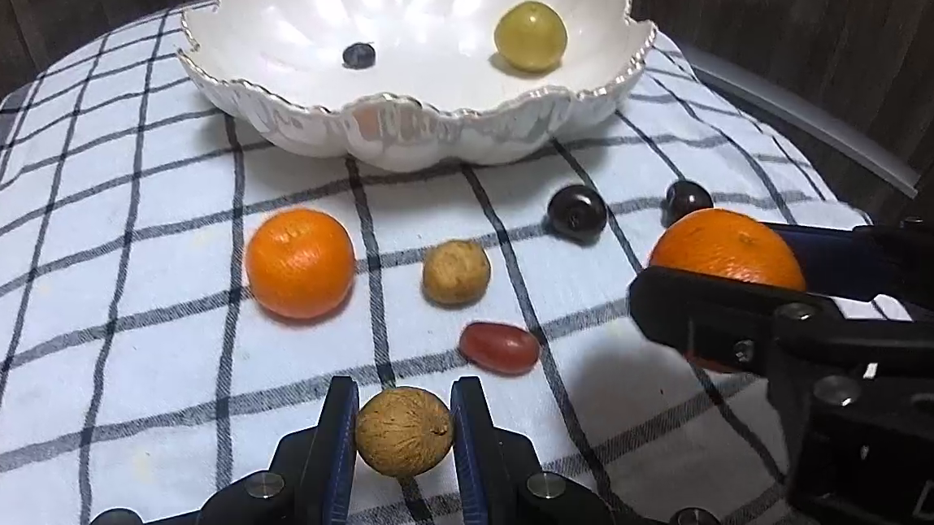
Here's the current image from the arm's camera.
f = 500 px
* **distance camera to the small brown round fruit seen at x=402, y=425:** 0.105 meters
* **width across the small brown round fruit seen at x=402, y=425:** 0.022 meters
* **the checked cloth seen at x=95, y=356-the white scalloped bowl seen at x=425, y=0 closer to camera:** the checked cloth
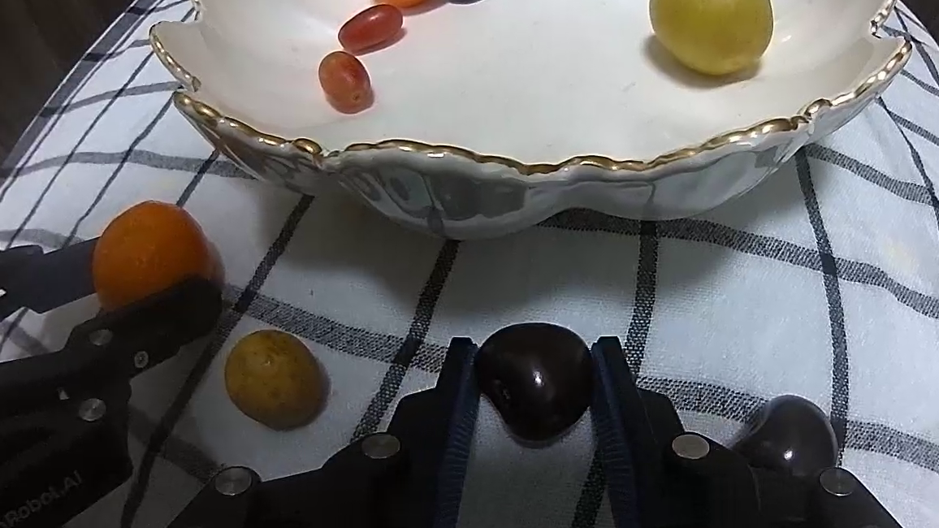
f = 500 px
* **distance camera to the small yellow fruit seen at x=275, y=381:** 0.106 meters
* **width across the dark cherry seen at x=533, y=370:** 0.025 meters
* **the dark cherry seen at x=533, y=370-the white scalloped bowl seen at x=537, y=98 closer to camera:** the dark cherry
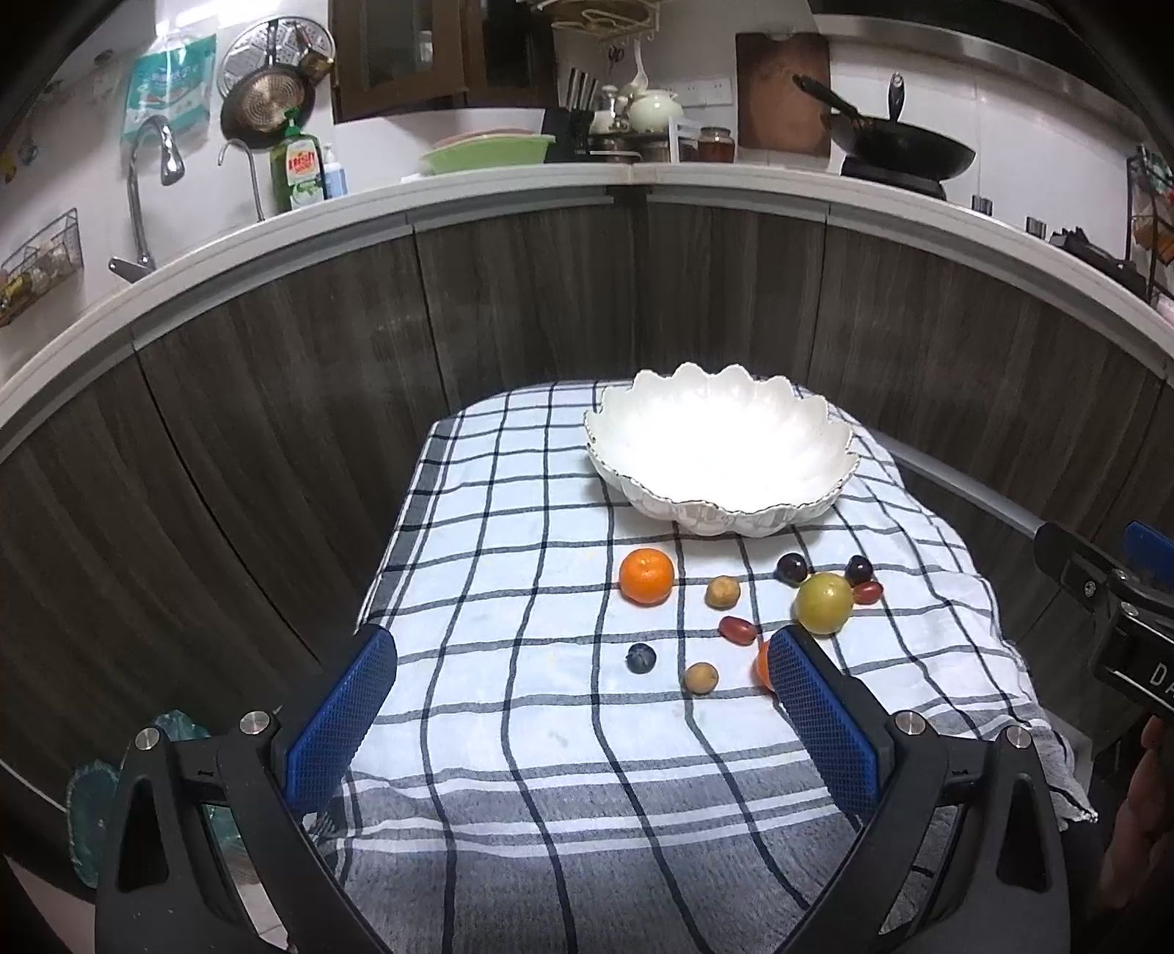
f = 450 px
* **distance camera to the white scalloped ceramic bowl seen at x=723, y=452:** 0.497 meters
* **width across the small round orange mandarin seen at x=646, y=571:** 0.043 meters
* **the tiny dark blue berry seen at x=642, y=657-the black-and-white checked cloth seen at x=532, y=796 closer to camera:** the black-and-white checked cloth
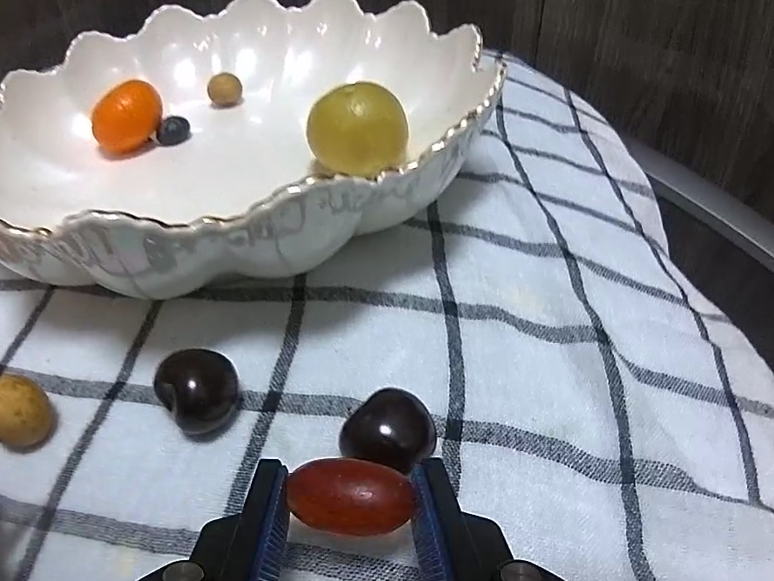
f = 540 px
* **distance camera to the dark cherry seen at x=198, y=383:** 0.160 meters
